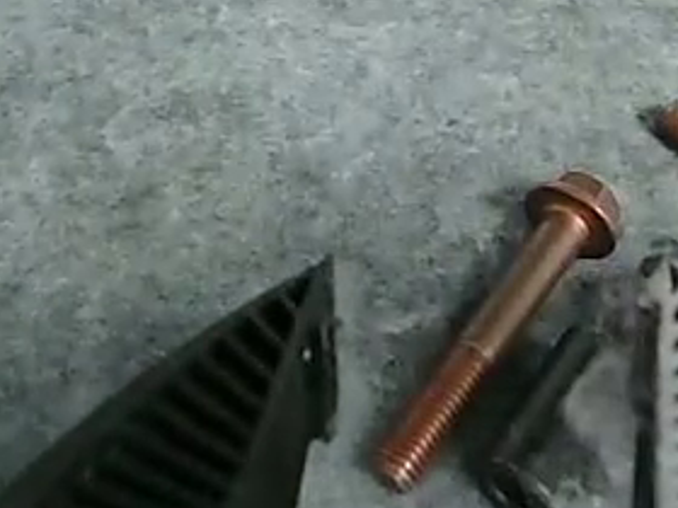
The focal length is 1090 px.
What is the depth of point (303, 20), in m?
0.255
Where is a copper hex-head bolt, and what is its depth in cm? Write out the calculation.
Pixel: (577, 218)
Opposite edges: (377, 452), (601, 185)
Size in pixels = √((601 − 377)² + (452 − 185)²) = 349 px
Physical size ≈ 6.9 cm
Depth = focal length × physical size / size in pixels = 1090 × 6.9 / 349 = 21.6 cm
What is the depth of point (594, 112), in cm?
25.2
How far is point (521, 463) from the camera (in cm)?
18.4
